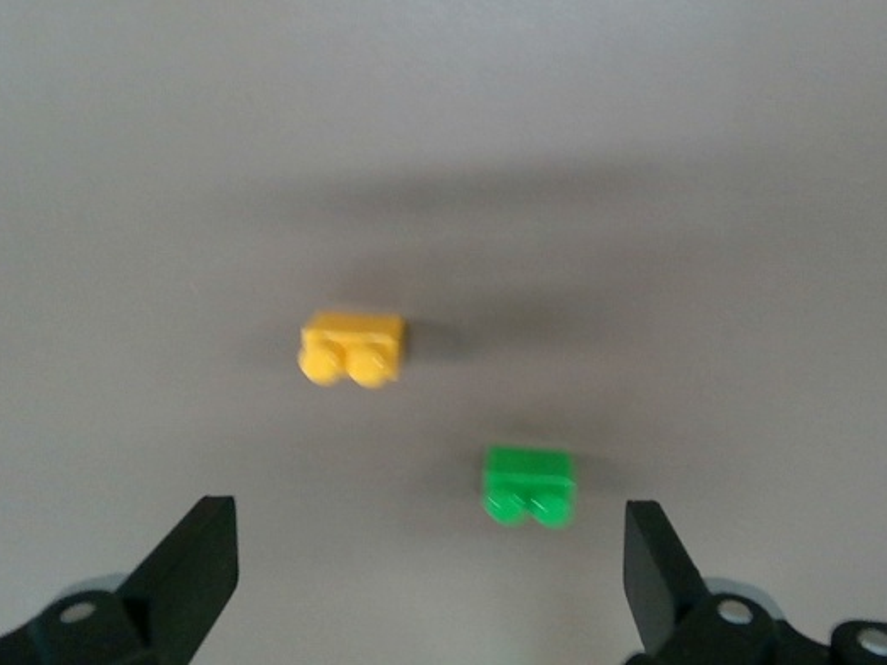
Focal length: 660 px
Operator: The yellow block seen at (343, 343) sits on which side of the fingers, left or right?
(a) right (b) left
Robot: b
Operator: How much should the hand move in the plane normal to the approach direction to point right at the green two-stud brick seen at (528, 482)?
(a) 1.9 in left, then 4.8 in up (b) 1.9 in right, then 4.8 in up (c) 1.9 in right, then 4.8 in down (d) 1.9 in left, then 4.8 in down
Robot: c
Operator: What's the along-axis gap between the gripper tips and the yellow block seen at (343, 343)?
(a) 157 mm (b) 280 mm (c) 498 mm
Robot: b
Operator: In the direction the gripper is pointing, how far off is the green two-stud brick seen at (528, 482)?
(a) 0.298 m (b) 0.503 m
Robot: a
